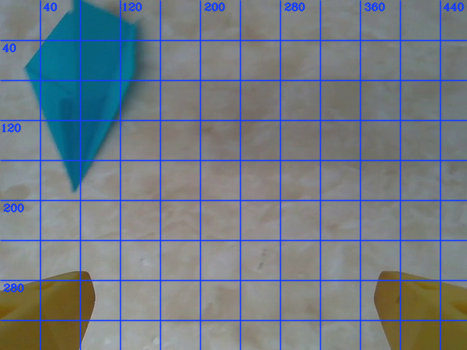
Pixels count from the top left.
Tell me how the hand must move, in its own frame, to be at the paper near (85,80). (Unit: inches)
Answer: 6.1 inches left, 1.4 inches up, 9.7 inches forward
